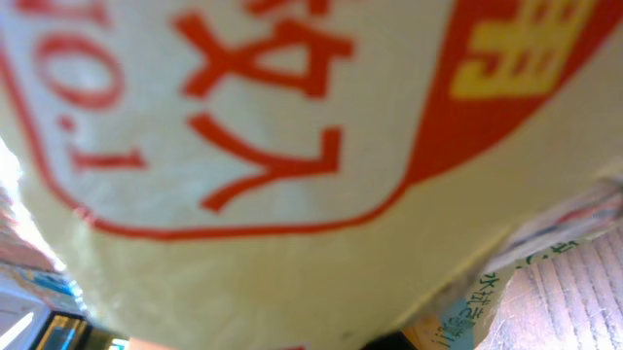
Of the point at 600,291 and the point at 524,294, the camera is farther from the point at 524,294.
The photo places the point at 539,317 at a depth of 183 mm.
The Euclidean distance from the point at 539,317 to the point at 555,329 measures 10 mm.
